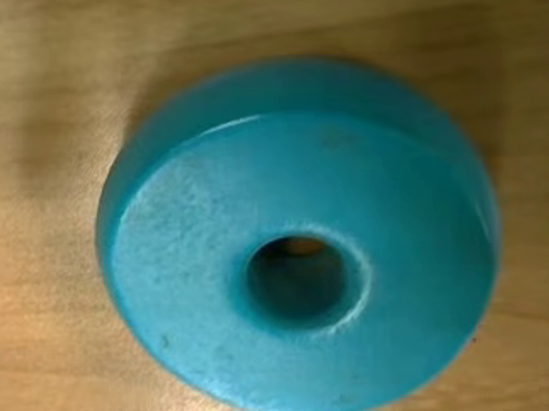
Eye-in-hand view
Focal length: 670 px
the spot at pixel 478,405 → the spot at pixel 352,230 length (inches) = 3
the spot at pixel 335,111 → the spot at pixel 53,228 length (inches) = 2
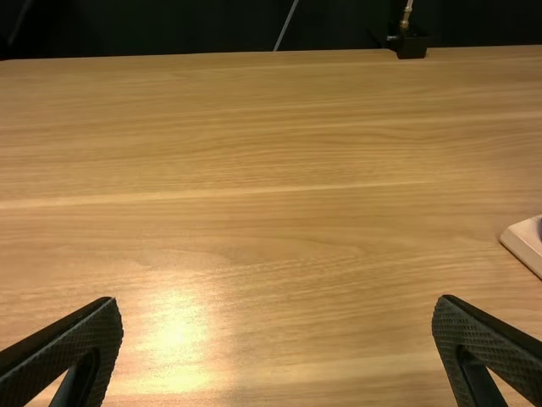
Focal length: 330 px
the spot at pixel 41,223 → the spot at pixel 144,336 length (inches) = 6
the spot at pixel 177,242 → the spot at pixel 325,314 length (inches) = 5
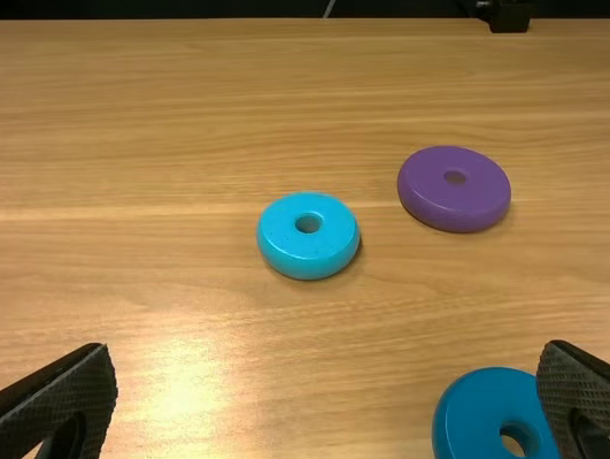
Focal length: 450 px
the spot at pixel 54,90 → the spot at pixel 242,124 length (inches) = 8
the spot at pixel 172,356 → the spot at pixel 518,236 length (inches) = 9
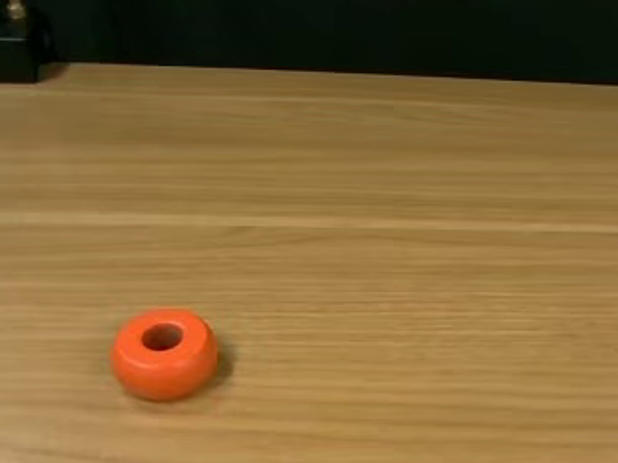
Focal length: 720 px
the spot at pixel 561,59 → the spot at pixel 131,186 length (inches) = 18
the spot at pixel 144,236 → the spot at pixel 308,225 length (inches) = 4
